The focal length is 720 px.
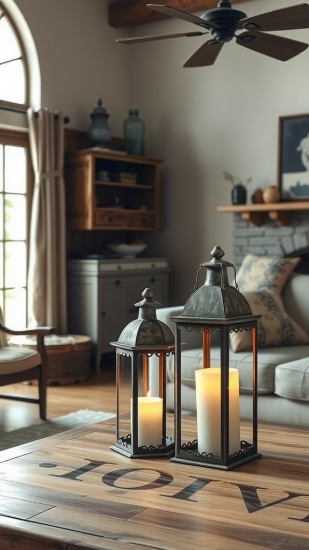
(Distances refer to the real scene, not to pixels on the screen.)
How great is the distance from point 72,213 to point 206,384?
14.9 ft

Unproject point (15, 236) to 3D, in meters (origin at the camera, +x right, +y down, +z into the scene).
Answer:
(-1.12, -0.31, 5.81)

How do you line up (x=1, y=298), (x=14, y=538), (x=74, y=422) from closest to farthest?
(x=14, y=538)
(x=74, y=422)
(x=1, y=298)

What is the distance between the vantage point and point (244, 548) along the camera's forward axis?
1257 mm

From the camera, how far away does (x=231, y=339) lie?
3.81 meters

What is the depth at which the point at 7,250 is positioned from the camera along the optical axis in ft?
18.8

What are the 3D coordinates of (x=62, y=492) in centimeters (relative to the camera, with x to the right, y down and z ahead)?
(-20, 47, 156)

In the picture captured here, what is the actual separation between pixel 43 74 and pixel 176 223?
1795 millimetres

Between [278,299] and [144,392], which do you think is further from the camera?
[278,299]

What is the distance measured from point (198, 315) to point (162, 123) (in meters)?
5.16

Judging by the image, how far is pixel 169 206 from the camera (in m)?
6.73

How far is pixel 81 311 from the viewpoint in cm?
598

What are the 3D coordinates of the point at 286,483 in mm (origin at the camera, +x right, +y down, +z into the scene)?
(299, 470, 1631)

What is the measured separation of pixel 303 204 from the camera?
5.58 metres

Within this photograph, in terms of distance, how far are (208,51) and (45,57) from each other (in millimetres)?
2542

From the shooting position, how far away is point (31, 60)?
5.86 metres

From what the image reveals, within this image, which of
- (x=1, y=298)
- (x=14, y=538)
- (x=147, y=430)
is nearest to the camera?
(x=14, y=538)

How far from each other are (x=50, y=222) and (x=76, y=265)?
438mm

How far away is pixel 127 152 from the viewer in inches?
253

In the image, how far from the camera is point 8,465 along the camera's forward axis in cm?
177

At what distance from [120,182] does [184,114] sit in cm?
90

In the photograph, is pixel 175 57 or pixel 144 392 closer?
pixel 144 392
